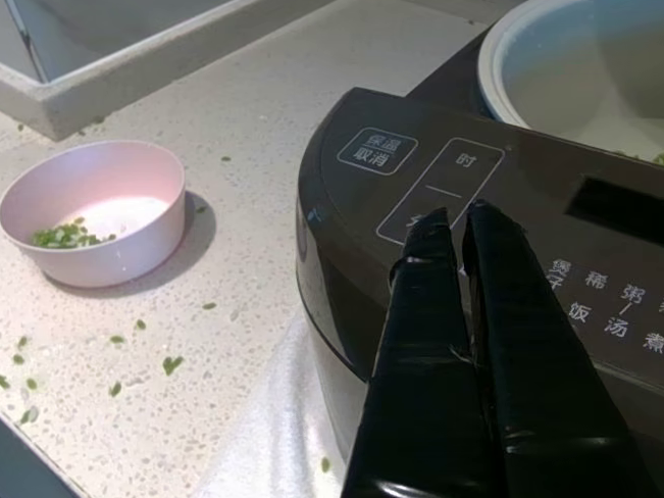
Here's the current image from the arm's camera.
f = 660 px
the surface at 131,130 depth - 0.604 m.
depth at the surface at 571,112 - 0.371 m.
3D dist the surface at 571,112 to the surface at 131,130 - 0.391 m.
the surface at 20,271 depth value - 0.478 m.
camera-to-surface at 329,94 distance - 0.618 m.
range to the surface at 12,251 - 0.495 m.
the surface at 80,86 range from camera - 0.596 m.
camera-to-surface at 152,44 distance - 0.635 m.
